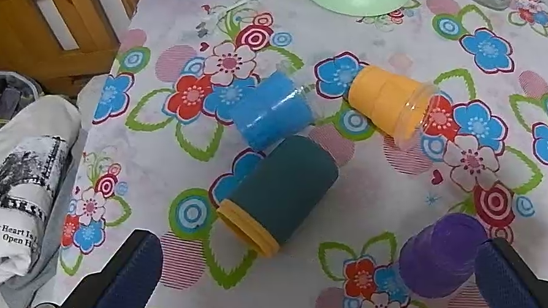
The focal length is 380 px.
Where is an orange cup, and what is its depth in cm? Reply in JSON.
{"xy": [390, 103], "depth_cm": 37.3}
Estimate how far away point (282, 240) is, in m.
0.32
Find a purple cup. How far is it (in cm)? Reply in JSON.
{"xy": [442, 253], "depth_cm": 26.9}
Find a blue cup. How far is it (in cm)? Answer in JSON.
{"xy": [273, 112], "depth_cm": 36.9}
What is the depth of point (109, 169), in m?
0.39
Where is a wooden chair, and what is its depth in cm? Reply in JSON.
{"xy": [37, 18], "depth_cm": 64.1}
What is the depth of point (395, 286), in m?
0.33
